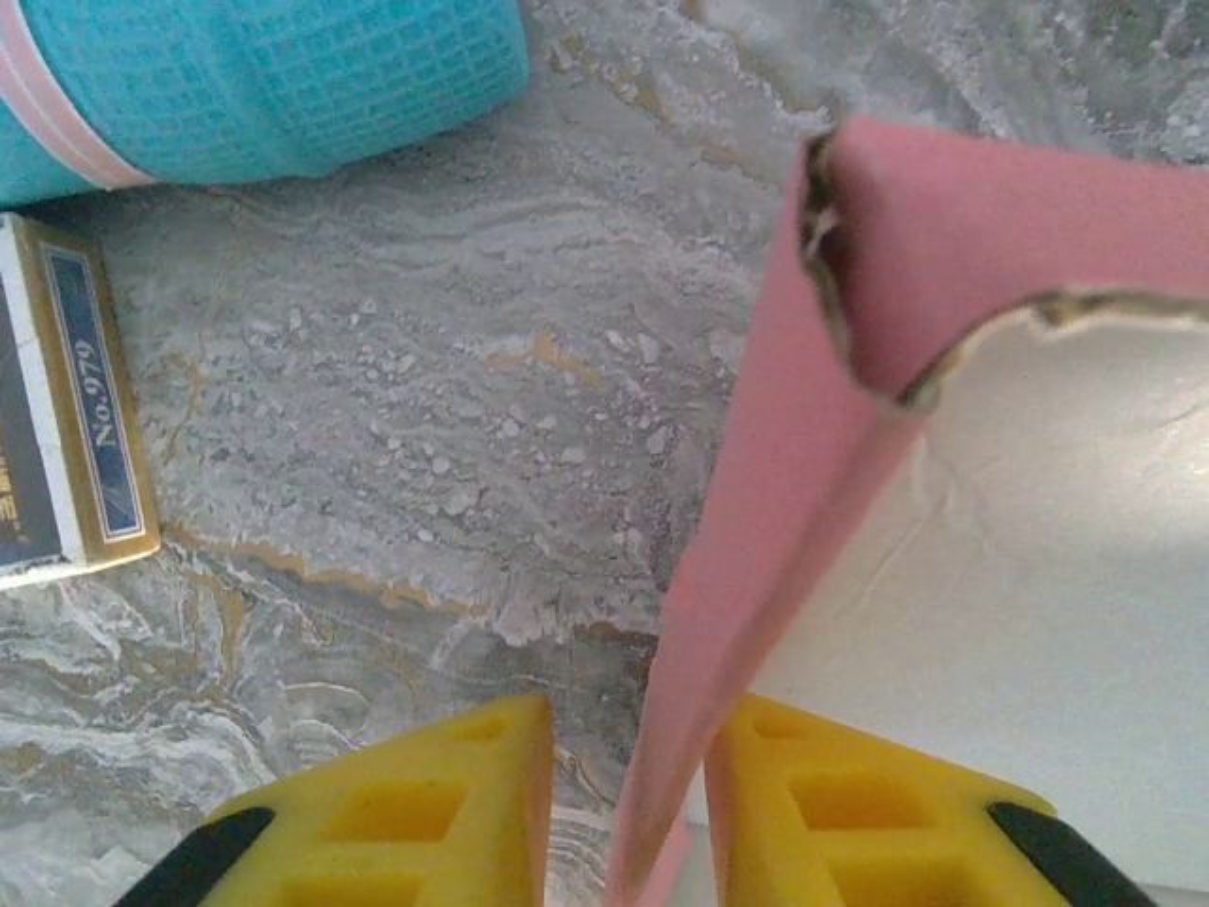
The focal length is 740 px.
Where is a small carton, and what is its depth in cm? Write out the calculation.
Position in the image: (78, 511)
Opposite edges: (80, 240), (80, 573)
Size in the image = 573 - 240 = 333 px
True size ≈ 5.9 cm
Depth = focal length * true size / size in the image = 740 * 5.9 / 333 = 13.1 cm
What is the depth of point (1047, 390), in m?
0.123
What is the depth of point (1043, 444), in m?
0.125
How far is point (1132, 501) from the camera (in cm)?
12.6
